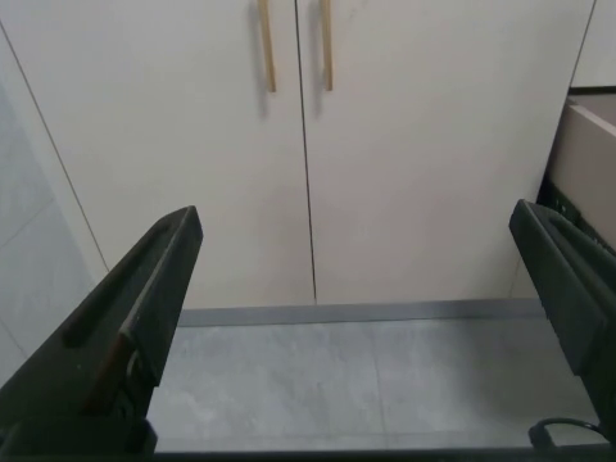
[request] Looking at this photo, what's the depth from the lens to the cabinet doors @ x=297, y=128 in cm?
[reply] Approximately 68.7 cm
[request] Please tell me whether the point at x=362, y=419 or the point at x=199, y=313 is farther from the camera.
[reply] The point at x=199, y=313
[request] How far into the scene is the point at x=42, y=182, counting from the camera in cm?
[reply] Approximately 72.5 cm
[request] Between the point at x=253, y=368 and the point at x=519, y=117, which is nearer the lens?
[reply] The point at x=519, y=117
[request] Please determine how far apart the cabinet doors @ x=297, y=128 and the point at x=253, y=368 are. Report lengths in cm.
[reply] Approximately 55.8 cm
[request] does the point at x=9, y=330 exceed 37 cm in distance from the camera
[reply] Yes
